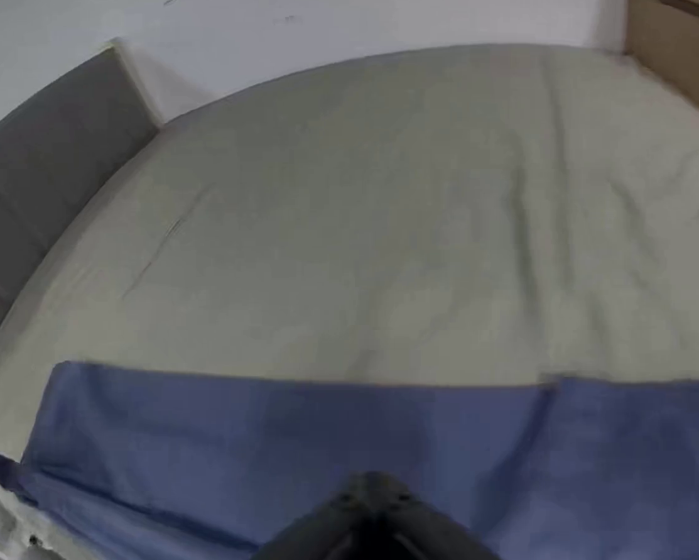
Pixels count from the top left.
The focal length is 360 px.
1. How far does pixel (661, 446) lie from the point of view of this shot? Tell me briefly.
146 mm or so.
2. Hey, which is nearer the camera, pixel (327, 449) or pixel (301, 68)? Tell me briefly.
The nearer one is pixel (327, 449).
3. pixel (604, 448) or pixel (212, 535) nearer to camera
Tell me briefly.
Going with pixel (604, 448).
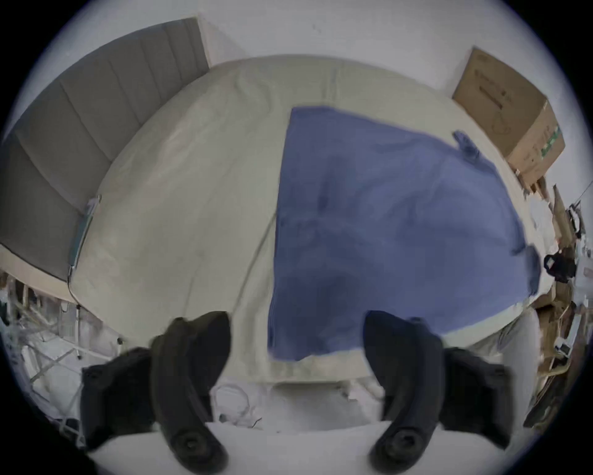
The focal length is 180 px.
4. How far does pixel (233, 195) lie from the point of view of this shot? Tell me briefly.
208 mm or so.
5. Hey, which is nearer the camera, pixel (386, 173) or pixel (290, 372)? Tell me briefly.
The nearer one is pixel (290, 372).
6. pixel (294, 357) or pixel (162, 166) nearer to camera
Tell me briefly.
Going with pixel (294, 357).
